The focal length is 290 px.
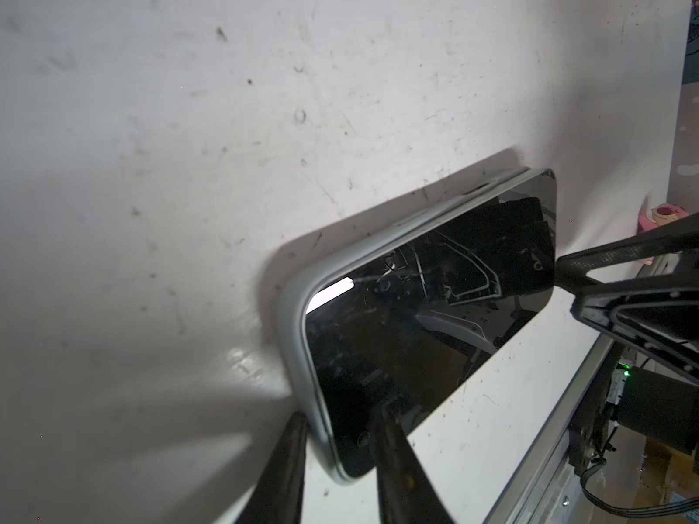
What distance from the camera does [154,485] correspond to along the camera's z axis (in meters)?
0.073

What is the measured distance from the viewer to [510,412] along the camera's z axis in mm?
203

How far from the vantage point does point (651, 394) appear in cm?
30.8

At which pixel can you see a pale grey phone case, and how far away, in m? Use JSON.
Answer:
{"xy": [299, 326], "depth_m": 0.081}

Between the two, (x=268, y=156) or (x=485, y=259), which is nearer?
(x=268, y=156)

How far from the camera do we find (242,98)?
0.068 m

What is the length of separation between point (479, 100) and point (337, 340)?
0.360ft

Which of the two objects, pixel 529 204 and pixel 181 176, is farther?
pixel 529 204

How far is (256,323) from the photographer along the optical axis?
0.271ft

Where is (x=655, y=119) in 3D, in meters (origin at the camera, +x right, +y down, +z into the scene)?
(0.328, -0.144, 0.326)

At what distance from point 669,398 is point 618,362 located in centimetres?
4.5

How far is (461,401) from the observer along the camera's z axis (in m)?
0.161

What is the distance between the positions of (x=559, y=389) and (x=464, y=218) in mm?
234

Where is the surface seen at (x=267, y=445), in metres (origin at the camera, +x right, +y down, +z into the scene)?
(-0.026, 0.053, 0.092)

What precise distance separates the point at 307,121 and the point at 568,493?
1.342ft

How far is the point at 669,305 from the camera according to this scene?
5.34 inches

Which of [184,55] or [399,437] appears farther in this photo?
[399,437]

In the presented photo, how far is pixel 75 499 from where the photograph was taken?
0.063 metres
